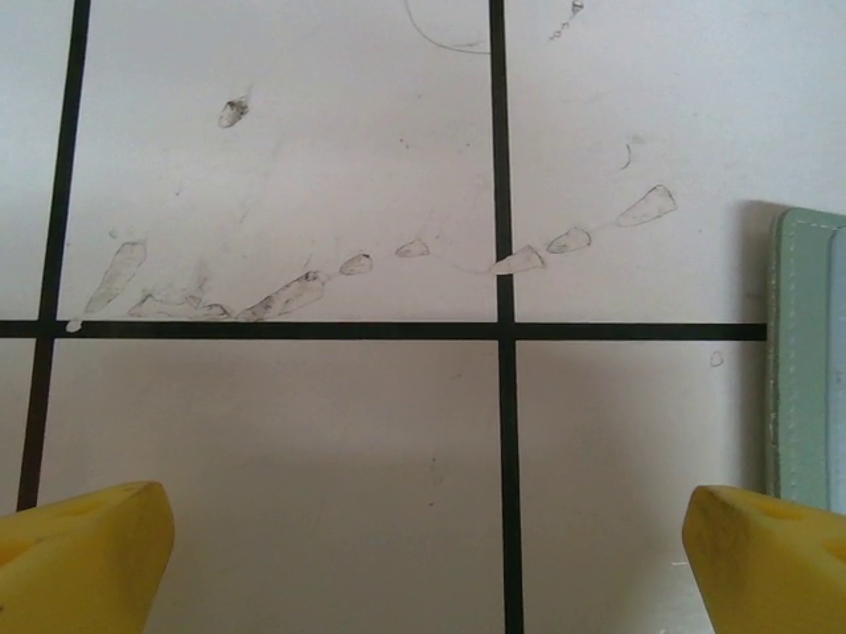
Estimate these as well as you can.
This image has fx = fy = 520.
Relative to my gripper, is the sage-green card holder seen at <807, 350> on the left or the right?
right
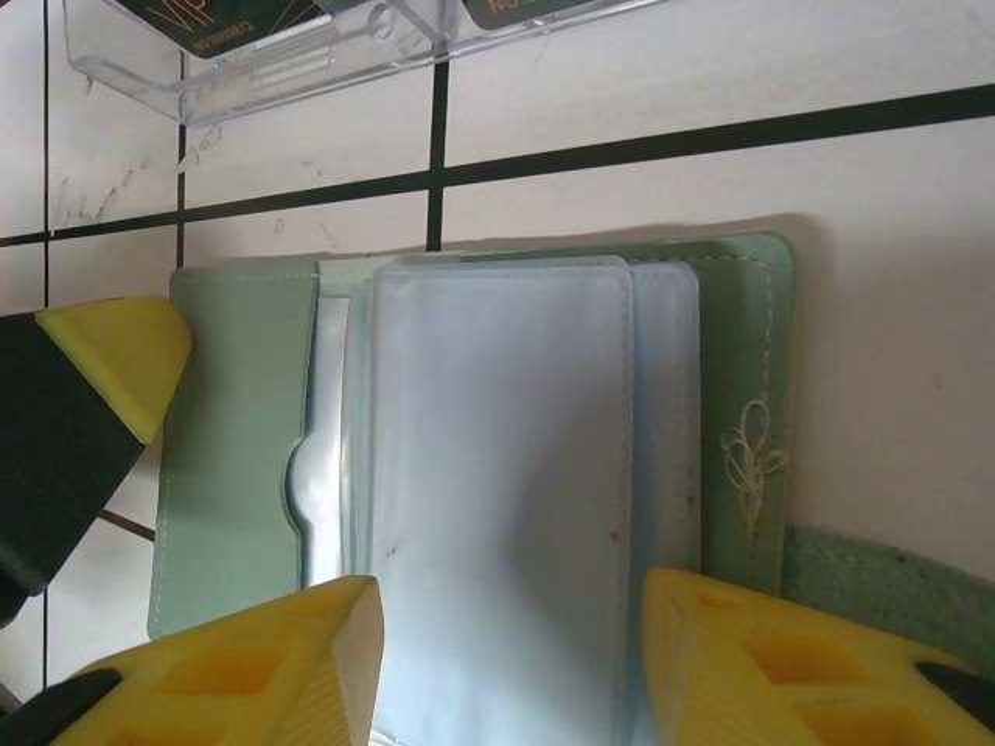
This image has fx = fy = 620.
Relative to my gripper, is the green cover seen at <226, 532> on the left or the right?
left
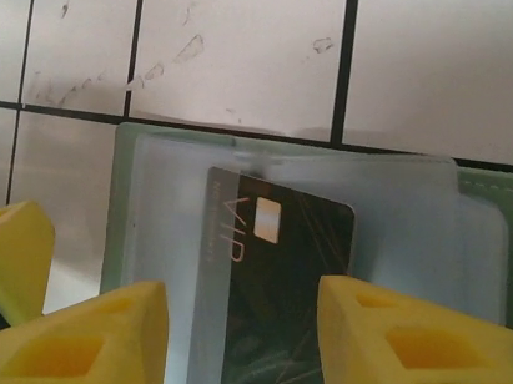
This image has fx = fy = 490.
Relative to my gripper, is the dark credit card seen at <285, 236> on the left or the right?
right
